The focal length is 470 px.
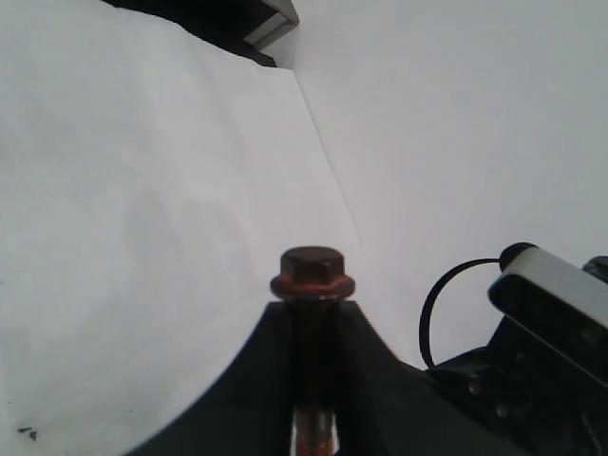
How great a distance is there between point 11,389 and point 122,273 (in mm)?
100

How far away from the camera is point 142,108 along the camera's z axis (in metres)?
0.409

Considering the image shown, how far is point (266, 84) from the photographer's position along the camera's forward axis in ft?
2.190

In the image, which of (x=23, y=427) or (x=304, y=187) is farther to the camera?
(x=304, y=187)

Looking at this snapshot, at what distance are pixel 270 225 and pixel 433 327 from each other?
0.346m

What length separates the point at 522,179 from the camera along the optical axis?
0.639m

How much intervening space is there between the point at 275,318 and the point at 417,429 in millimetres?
45

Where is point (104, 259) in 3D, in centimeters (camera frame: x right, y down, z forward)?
(-13.2, 3.4, 31.3)

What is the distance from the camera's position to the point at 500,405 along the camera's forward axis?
7.44 inches

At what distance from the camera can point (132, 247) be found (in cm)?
33.7

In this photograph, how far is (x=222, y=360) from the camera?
36.9cm

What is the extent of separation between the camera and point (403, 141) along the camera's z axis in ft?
2.318

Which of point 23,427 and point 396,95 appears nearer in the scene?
point 23,427

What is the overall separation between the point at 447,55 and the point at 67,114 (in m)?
0.517

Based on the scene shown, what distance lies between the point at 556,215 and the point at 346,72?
0.365 meters

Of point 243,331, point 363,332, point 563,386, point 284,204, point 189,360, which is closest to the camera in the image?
point 363,332

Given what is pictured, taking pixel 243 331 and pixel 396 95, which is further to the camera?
pixel 396 95

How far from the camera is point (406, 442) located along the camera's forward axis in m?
0.061

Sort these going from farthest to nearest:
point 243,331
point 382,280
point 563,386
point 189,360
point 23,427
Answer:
point 382,280, point 243,331, point 189,360, point 23,427, point 563,386

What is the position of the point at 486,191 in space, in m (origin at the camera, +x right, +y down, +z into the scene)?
(0.255, -0.023, 0.660)

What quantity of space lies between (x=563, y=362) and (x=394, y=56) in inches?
23.19

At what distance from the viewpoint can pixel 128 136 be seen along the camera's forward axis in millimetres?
380

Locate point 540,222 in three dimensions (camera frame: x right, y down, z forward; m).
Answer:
(0.316, 0.020, 0.634)
